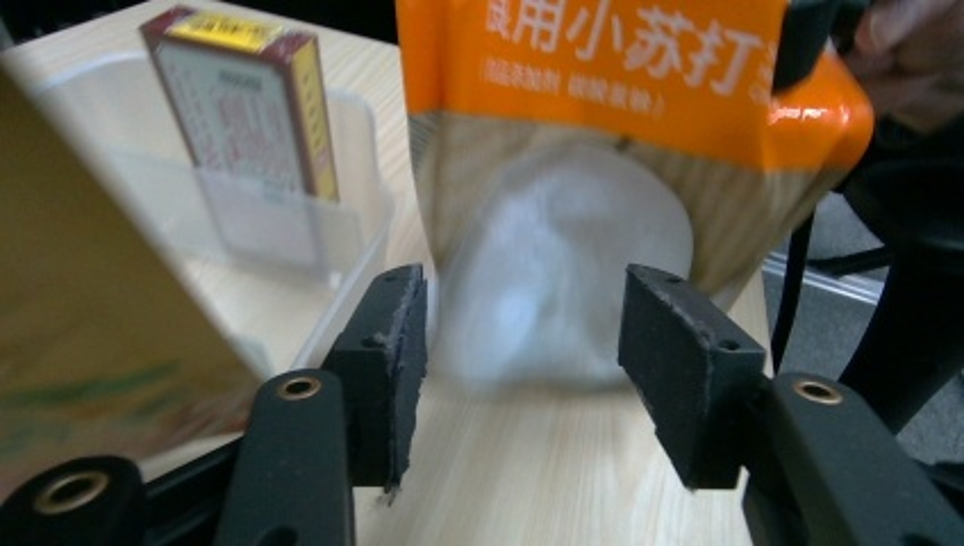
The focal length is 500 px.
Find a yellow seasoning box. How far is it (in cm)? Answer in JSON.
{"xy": [239, 64], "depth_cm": 18.0}
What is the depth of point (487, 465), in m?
0.207
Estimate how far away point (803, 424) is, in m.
0.062
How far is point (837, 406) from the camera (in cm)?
6.5
